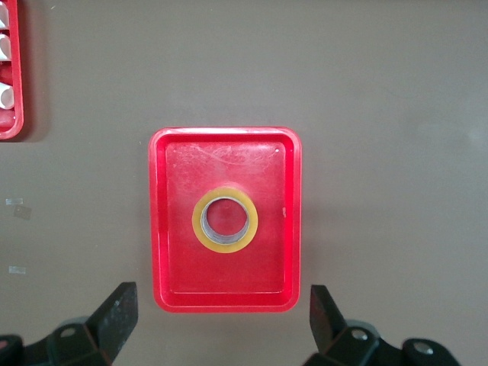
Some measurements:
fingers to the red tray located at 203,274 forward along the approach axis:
380 mm
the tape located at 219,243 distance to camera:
504 mm
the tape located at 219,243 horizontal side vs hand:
left
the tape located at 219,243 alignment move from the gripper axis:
left 32 mm; down 81 mm
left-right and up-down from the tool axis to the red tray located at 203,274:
left 65 mm; down 155 mm
